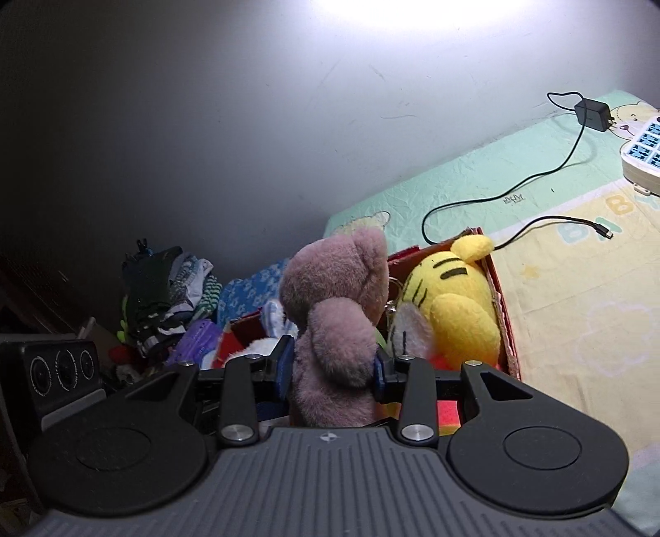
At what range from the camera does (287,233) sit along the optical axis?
763mm

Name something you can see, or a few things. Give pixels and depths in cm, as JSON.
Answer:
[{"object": "yellow tiger", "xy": [454, 306], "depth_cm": 14.3}, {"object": "red box", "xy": [501, 314], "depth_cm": 15.1}, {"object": "mat", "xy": [578, 289], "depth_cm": 23.6}, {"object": "brown bear", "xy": [338, 322], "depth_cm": 11.8}]

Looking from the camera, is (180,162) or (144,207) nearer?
(180,162)

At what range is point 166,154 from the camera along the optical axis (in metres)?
0.646

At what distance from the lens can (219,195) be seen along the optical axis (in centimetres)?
71.2

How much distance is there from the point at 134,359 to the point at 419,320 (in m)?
0.980

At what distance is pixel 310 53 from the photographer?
45.8 centimetres

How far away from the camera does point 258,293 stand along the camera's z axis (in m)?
0.679

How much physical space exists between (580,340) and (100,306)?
1.819 m

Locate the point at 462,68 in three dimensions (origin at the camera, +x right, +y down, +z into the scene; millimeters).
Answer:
(235, -356, 426)

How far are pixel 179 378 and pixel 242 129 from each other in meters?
0.618

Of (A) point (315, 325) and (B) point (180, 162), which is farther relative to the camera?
(B) point (180, 162)

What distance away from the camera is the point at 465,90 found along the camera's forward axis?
454mm

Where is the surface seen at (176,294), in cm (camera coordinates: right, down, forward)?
(-36.1, 6.0, 65.6)

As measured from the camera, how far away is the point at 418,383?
3.08 inches

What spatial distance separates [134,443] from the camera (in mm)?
45

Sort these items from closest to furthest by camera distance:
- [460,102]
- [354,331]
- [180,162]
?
[354,331]
[460,102]
[180,162]

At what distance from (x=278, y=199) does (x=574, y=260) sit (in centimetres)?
60.2
